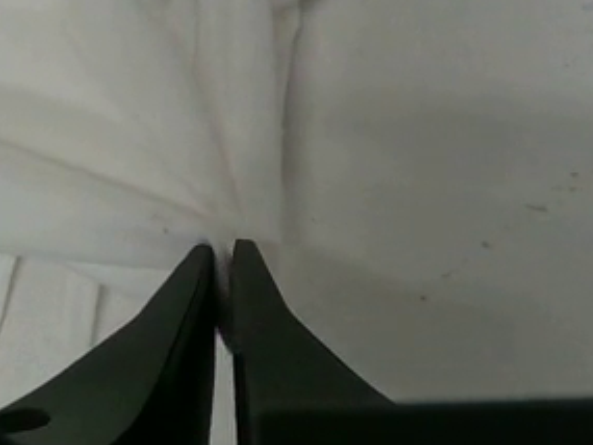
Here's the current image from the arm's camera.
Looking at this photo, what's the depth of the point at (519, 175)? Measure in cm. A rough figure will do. 15
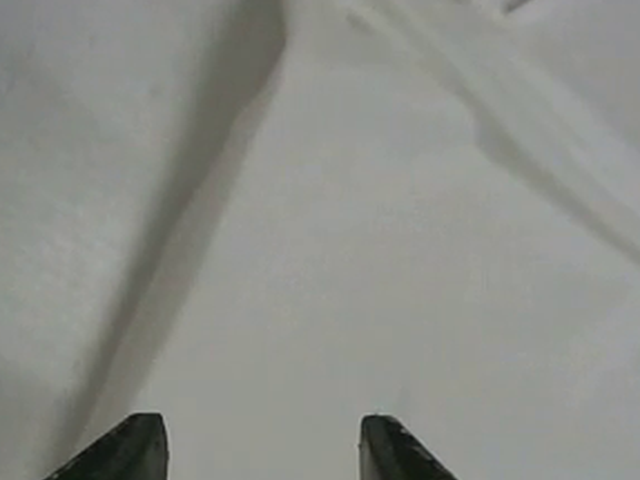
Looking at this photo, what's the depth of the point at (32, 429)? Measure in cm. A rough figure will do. 18
